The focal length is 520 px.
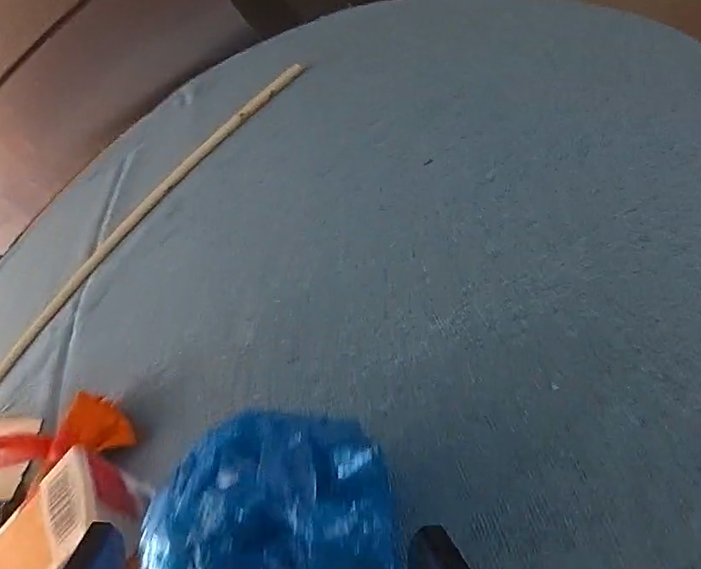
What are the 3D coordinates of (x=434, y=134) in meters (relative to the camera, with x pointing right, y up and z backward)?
(0.046, 0.081, -0.268)

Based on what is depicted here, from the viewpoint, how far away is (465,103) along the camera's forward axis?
0.274 metres

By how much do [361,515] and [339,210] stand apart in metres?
0.179

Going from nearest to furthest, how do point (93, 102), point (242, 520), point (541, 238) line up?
point (242, 520), point (541, 238), point (93, 102)

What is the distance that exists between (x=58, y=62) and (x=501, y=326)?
64.1cm

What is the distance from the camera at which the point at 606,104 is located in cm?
22.5

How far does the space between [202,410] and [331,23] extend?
0.401 meters

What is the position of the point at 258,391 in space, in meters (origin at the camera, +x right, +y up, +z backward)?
(-0.038, -0.044, -0.210)

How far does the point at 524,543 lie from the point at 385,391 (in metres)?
0.075

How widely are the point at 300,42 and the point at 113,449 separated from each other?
0.401 meters

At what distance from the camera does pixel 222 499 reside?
0.356 ft

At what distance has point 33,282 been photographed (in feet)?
1.435

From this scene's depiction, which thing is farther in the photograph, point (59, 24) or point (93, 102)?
point (93, 102)

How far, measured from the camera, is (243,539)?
0.340ft

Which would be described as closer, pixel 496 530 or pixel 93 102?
pixel 496 530

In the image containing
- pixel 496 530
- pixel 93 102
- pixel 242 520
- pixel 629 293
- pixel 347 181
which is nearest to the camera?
pixel 242 520

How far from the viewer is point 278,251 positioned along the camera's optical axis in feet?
0.871

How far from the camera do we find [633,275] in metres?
0.165

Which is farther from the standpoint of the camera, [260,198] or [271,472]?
[260,198]

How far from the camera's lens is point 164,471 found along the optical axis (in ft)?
0.674

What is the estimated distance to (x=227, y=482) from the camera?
0.111 meters

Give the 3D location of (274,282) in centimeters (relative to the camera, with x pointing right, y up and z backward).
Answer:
(-3.6, 0.1, -25.1)

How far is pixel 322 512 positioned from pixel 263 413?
32 millimetres
